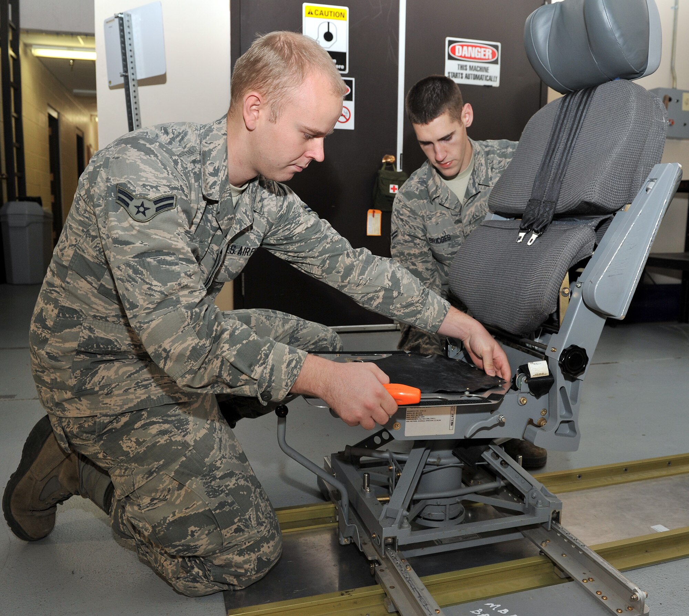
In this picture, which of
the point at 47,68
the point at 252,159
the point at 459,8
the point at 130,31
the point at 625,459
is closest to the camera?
the point at 252,159

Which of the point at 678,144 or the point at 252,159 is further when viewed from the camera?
the point at 678,144

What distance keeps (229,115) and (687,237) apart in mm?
4394

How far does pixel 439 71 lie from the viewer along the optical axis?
404cm

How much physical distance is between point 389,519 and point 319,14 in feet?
11.3

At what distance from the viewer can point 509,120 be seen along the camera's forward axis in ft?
13.8

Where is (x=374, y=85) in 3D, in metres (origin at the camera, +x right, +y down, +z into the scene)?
(0.20, -1.51, 3.95)

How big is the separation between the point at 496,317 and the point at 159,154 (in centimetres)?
92

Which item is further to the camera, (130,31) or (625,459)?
(130,31)

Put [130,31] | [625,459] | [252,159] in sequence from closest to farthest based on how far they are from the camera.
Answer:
[252,159] < [625,459] < [130,31]

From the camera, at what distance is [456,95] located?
212 centimetres

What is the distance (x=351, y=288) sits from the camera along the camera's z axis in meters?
1.67

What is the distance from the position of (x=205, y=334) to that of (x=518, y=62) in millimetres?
3835

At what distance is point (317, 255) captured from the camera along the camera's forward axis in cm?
168

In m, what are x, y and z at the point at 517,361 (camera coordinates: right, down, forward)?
(0.45, 0.14, 1.52)

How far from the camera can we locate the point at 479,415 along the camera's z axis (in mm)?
1332

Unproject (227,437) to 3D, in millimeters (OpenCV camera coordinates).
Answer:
(-292, 324, 1452)

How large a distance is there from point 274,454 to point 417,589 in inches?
38.7

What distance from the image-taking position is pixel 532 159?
164 cm

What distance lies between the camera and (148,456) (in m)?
1.35

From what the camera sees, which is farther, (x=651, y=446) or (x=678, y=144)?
(x=678, y=144)

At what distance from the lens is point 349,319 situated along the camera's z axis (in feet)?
13.6

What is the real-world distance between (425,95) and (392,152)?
1958mm
